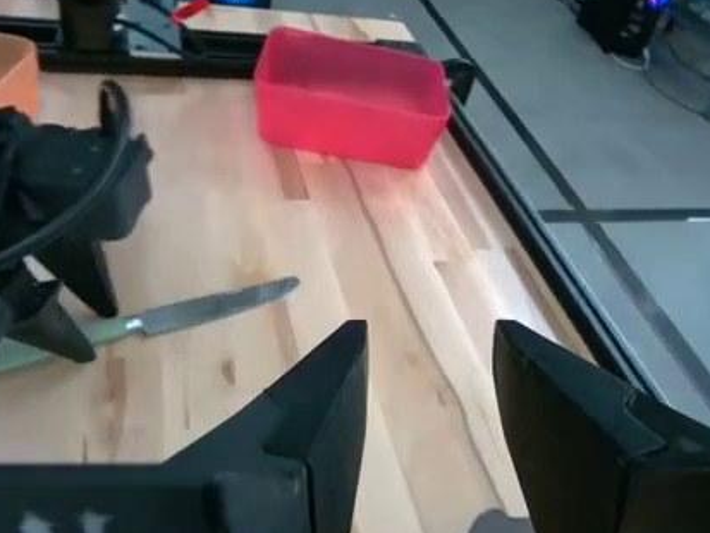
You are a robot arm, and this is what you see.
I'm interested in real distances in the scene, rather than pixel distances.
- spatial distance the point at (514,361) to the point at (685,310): 76.6 in
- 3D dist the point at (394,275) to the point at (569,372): 14.8 in
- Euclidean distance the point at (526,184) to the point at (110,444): 76.5 in
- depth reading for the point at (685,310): 68.4 in
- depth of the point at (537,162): 85.9 in
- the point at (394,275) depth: 18.0 in
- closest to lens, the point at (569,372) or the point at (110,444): The point at (569,372)
